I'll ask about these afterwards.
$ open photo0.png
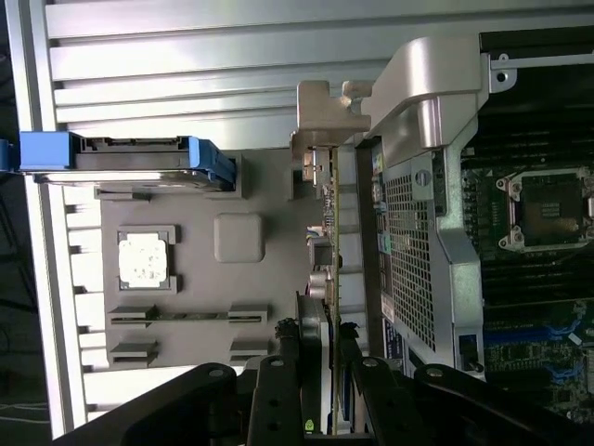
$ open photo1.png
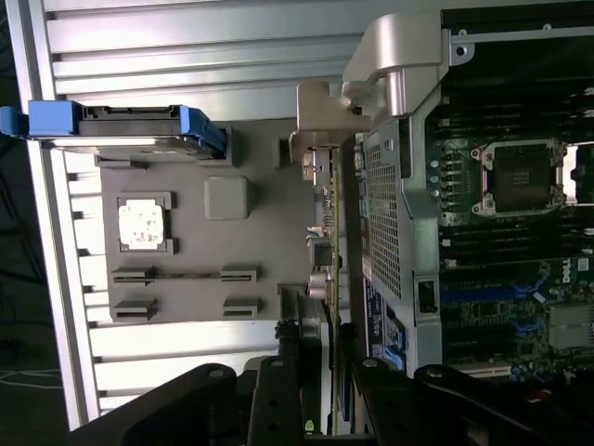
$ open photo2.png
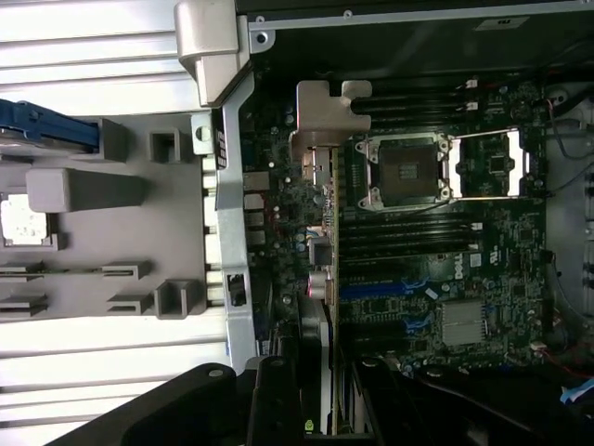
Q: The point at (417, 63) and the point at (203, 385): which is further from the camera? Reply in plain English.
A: The point at (417, 63) is farther.
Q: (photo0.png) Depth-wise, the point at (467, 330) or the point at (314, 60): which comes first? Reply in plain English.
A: The point at (467, 330) is closest.
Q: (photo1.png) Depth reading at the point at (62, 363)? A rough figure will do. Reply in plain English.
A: Roughly 400 millimeters from the viewpoint.
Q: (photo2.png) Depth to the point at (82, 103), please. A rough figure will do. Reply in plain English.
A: I'd say 370 millimeters.
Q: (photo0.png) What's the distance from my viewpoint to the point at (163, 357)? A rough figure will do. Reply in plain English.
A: I'd say 356 millimeters.
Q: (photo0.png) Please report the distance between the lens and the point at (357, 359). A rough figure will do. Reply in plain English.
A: About 113 millimeters.
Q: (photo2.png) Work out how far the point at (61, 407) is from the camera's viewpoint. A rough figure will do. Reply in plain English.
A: Roughly 402 millimeters from the viewpoint.
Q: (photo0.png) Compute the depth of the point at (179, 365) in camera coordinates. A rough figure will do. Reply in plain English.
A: The point at (179, 365) sits about 358 millimeters away.
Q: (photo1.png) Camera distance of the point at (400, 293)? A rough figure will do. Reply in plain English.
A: It's about 251 millimeters away.
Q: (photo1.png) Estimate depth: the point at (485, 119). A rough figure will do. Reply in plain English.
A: I'd estimate 358 millimeters.
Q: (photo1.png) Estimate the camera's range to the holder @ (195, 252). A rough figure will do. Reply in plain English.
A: Its depth is about 382 millimeters.
